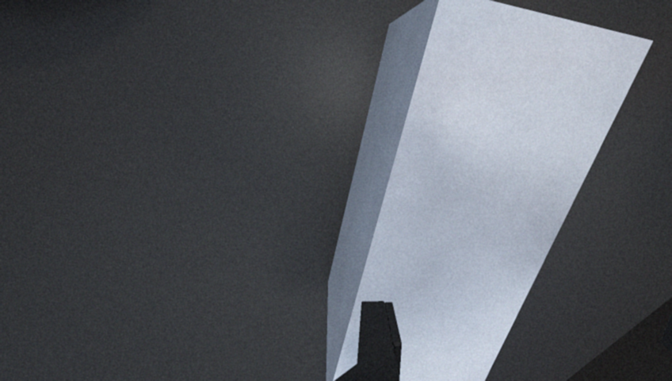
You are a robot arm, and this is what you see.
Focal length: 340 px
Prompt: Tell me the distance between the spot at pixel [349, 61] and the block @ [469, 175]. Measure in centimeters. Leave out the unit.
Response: 8.8

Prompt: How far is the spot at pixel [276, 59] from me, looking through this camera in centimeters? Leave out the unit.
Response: 15.4

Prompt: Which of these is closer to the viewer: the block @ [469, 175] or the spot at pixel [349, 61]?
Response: block @ [469, 175]

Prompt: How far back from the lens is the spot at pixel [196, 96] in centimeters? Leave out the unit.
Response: 15.9

